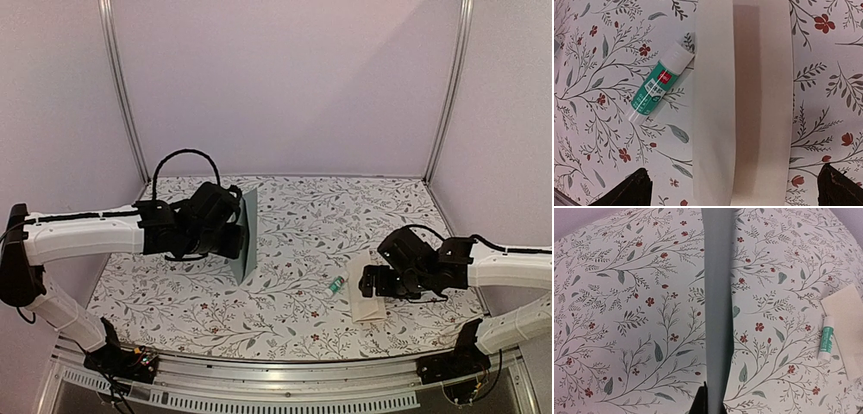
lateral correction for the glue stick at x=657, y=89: Left: 2.6 inches.
